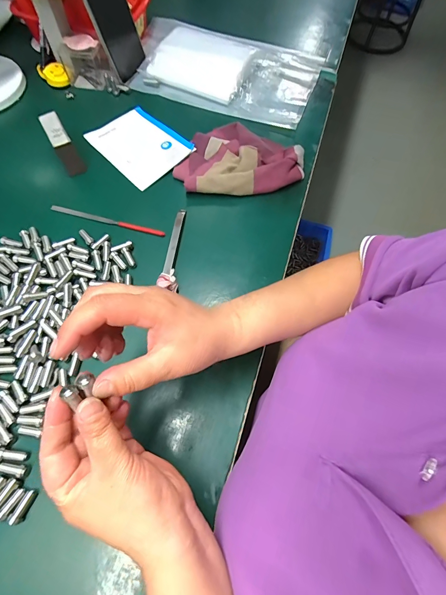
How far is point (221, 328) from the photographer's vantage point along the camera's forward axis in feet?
0.84

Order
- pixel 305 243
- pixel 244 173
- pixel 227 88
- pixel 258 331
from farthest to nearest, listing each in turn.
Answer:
pixel 305 243 > pixel 227 88 > pixel 244 173 > pixel 258 331

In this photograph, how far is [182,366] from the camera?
0.771 ft

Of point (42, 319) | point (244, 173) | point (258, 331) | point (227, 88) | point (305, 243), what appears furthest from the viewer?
point (305, 243)

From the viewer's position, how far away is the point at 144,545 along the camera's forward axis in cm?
19.5

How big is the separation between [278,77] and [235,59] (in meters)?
0.08

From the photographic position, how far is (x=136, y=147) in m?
0.48

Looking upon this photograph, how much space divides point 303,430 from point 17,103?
63.7 centimetres

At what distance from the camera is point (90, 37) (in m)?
0.51

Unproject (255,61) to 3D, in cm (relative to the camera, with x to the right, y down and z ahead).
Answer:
(5.4, -39.0, 52.6)

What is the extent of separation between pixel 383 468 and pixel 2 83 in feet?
2.32

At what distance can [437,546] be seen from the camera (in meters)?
0.15

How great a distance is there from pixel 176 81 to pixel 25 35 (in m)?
0.32

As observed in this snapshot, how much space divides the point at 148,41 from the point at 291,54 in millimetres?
276

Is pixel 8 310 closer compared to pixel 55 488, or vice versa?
pixel 55 488

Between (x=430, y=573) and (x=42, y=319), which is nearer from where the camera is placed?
(x=430, y=573)

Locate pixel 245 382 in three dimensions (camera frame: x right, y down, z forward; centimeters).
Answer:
(2.3, 9.0, 33.5)

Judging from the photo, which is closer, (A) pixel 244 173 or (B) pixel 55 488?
(B) pixel 55 488

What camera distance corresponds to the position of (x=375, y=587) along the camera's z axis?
155 mm

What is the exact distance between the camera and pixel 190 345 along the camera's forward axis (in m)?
0.23

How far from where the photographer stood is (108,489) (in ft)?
0.66

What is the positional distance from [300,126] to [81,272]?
15.54 inches

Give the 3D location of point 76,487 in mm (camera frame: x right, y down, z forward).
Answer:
(-94, 123, 205)
